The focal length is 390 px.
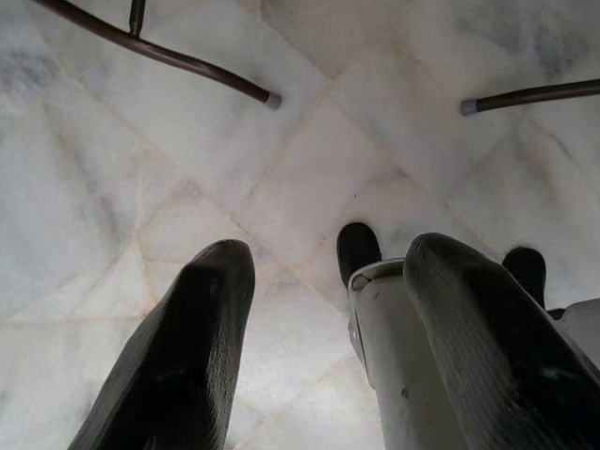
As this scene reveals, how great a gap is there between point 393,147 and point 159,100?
41.4cm

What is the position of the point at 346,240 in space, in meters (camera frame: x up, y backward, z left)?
(-0.026, -0.634, -0.077)

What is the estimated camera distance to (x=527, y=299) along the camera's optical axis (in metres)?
0.067

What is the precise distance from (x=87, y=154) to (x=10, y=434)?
1.706ft

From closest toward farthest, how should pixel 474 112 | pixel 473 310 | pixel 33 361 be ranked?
pixel 473 310, pixel 474 112, pixel 33 361

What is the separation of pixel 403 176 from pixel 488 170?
0.141 metres

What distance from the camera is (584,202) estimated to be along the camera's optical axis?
2.044ft

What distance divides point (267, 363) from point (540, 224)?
1.695 feet

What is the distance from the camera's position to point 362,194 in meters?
0.646

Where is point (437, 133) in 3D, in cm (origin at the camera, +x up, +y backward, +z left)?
(15.4, -63.6, -23.0)

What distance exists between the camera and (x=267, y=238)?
2.157 ft

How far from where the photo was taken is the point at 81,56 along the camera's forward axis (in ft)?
2.238

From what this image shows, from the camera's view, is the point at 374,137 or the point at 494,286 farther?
the point at 374,137

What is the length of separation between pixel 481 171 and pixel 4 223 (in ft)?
2.773

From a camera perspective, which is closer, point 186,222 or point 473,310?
point 473,310

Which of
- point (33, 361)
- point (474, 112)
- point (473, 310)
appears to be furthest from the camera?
point (33, 361)

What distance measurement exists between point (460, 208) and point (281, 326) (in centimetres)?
36.2

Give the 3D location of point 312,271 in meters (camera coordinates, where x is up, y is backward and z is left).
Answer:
(-0.079, -0.653, -0.021)

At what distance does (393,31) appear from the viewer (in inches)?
25.18

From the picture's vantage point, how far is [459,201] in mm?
636

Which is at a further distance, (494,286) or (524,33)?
(524,33)

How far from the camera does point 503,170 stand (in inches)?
24.83

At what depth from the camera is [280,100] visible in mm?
652
